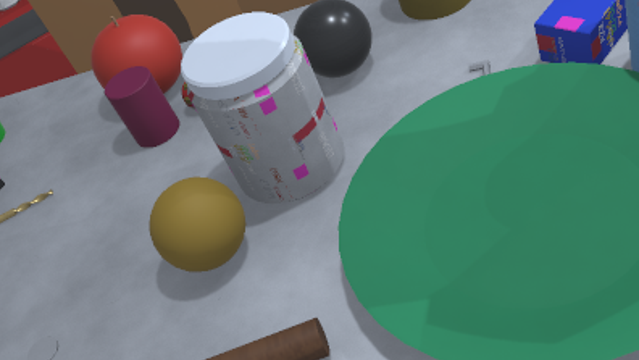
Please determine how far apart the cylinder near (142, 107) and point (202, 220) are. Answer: Roughly 18.2 centimetres.
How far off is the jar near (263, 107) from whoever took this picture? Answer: About 54.8 centimetres from the camera.
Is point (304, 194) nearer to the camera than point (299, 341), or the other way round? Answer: Point (299, 341) is in front.
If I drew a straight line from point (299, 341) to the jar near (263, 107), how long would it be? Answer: Roughly 15.7 centimetres in a straight line.
